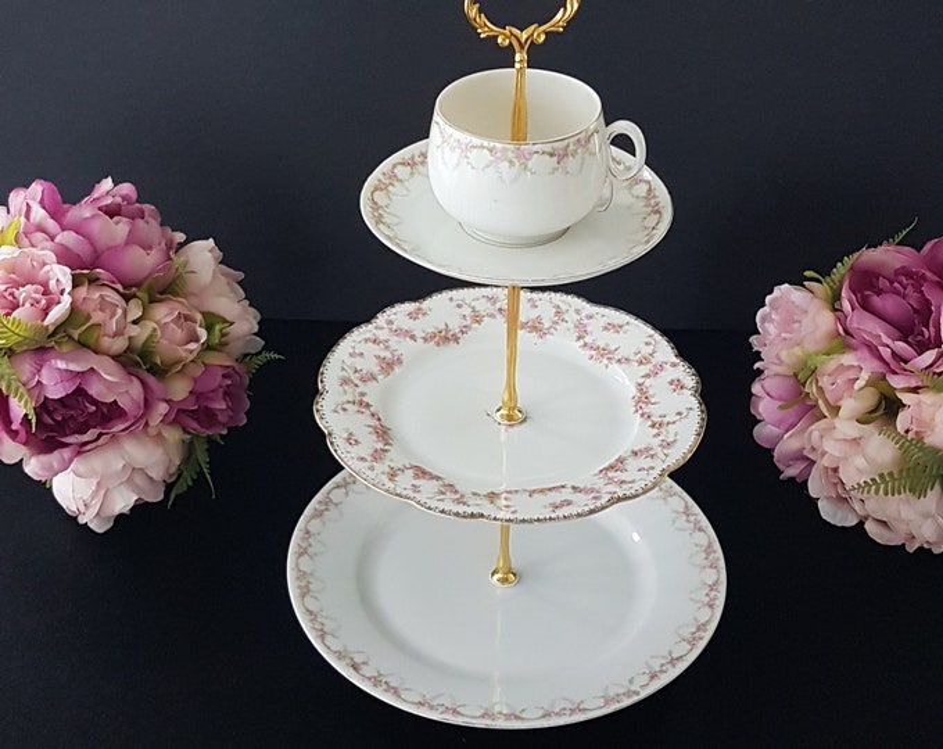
Q: is the white teacup thinner than 0.073 meters across
(yes/no)
A: no
Q: Estimate the camera's range to the white teacup. Give it in metres.
A: 1.031
